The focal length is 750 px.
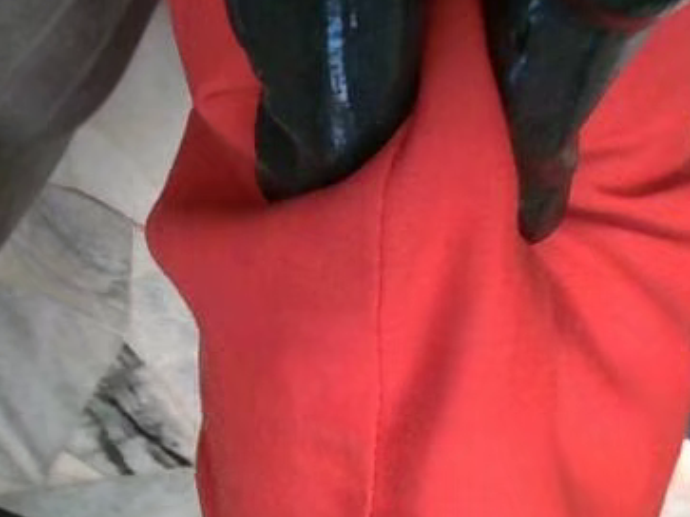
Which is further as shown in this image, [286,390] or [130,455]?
[130,455]

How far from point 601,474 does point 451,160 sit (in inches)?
2.84

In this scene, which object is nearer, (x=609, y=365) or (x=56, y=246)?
(x=609, y=365)

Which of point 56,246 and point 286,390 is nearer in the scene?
point 286,390

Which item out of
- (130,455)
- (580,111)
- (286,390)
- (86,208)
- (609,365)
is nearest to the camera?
(580,111)

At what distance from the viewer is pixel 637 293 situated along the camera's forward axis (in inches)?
4.66

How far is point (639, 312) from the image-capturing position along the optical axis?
119 mm

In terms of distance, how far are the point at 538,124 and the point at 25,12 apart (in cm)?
35.2

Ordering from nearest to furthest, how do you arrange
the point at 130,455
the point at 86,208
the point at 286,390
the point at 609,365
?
the point at 286,390
the point at 609,365
the point at 86,208
the point at 130,455

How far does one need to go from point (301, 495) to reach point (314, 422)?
0.045ft

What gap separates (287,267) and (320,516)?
0.03 m

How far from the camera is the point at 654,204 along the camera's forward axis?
11.9 centimetres

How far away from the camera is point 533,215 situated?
0.281ft

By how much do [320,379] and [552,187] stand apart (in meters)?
0.03

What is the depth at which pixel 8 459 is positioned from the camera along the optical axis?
100.2 cm

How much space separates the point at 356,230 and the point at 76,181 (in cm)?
83.4

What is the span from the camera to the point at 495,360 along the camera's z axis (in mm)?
76

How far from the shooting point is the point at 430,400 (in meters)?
0.08

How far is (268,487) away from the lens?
0.10m

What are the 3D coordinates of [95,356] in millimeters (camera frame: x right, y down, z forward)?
(-304, 121, 936)

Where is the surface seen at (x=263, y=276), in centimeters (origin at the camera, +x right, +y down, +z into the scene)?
(-0.9, 0.2, 8.0)

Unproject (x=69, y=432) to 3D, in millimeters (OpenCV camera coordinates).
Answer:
(-355, 225, 984)

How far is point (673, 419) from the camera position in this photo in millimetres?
125
